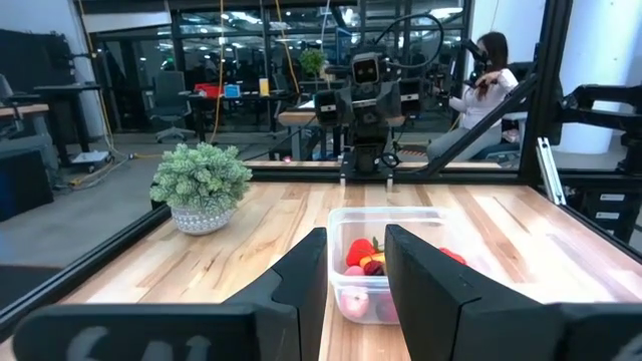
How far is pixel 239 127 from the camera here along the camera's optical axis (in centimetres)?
441.5

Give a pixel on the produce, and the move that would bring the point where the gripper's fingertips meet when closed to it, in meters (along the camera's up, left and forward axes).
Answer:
(363, 258), offset (-0.072, -0.038, 0.286)

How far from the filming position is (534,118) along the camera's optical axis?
2.185 feet

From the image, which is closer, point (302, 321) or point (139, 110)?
point (302, 321)

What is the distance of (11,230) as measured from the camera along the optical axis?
2348 mm

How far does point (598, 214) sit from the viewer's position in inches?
28.21

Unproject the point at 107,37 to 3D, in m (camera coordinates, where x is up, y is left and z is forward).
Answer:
(1.905, 2.816, 4.183)

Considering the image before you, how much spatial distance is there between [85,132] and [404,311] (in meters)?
4.519

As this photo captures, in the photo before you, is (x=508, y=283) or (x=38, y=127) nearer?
(x=508, y=283)

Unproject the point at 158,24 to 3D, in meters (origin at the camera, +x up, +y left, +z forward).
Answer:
(2.053, 2.127, 4.145)

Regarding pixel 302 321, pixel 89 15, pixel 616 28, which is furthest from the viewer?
pixel 89 15

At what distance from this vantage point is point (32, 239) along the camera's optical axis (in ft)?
7.239

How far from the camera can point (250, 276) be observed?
418 millimetres

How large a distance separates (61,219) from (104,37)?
9.360 ft

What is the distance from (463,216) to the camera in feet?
1.899

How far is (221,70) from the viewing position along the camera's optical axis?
4032mm

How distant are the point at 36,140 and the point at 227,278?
3.446m

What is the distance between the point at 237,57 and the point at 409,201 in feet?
13.332
